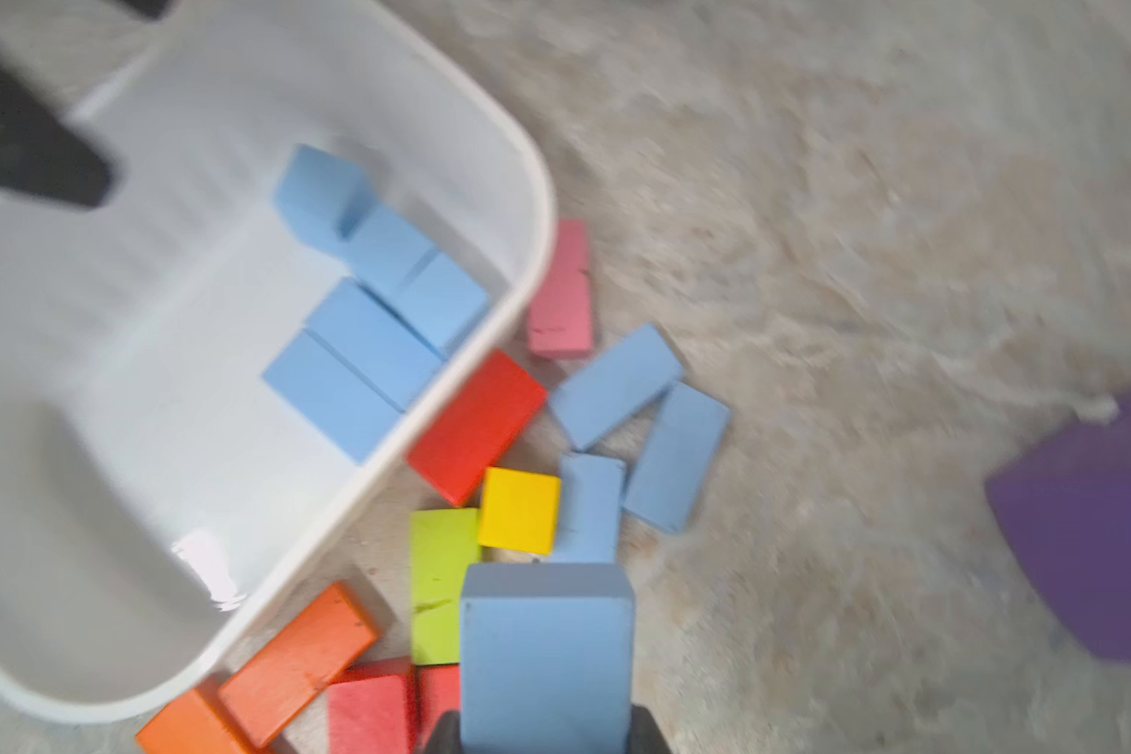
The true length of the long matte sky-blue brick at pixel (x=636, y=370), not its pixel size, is 6.2 centimeters.
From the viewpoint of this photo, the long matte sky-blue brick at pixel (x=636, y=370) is 23.3 centimeters away.
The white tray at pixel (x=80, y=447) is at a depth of 22.9 centimeters.
